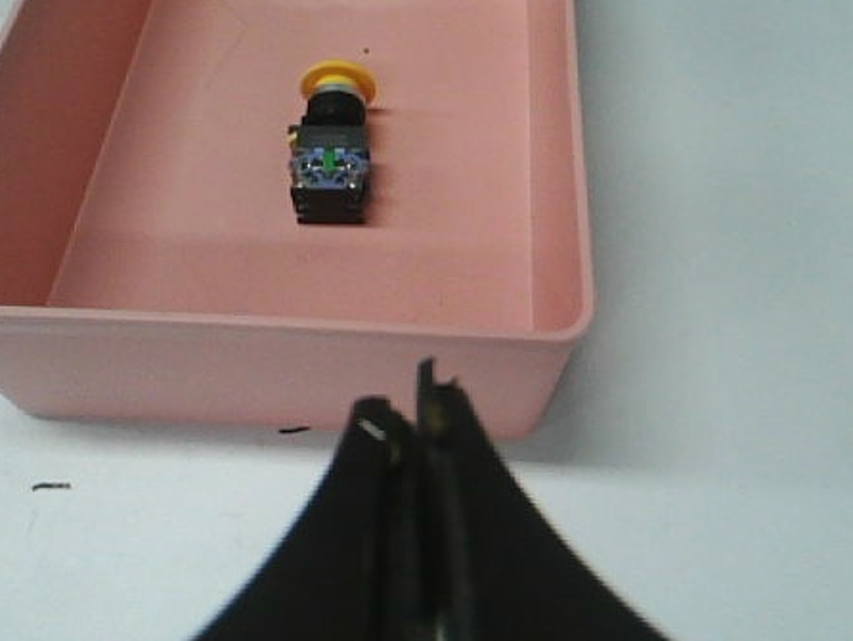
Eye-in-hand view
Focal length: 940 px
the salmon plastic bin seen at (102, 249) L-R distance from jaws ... 14.5 cm to the left.
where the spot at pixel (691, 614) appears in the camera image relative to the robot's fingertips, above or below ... Below.
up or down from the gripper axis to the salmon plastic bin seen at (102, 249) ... Down.
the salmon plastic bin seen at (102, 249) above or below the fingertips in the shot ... Above.
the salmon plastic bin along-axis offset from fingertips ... 31.4 cm.
